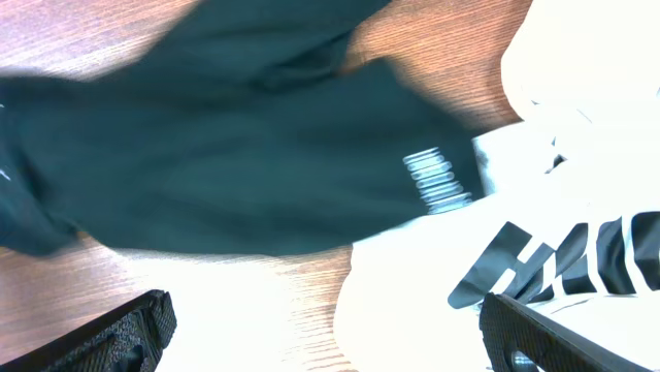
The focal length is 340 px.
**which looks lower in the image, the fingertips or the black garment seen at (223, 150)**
the fingertips

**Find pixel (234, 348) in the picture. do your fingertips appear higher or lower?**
higher

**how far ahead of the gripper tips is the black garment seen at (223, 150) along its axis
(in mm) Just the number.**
198

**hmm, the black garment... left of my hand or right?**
left

